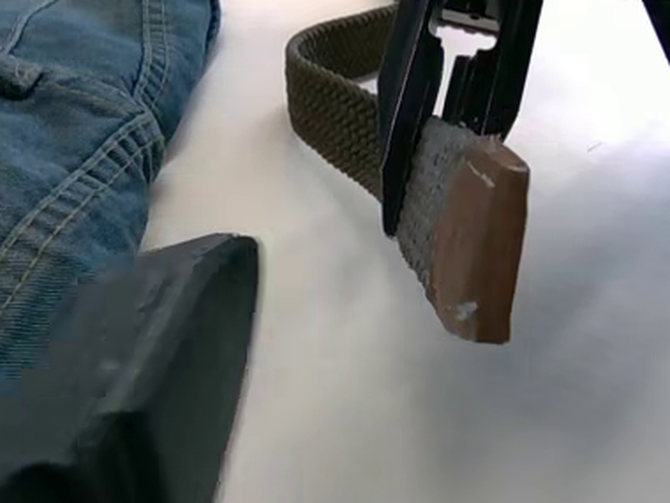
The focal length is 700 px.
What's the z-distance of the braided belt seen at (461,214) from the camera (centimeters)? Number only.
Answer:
13.2
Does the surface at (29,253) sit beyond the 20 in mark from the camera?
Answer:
No
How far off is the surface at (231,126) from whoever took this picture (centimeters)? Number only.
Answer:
29.5
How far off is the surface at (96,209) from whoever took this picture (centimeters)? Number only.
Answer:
20.8
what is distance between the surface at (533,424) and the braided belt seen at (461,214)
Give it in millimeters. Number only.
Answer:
86
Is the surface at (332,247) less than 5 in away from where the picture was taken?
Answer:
No
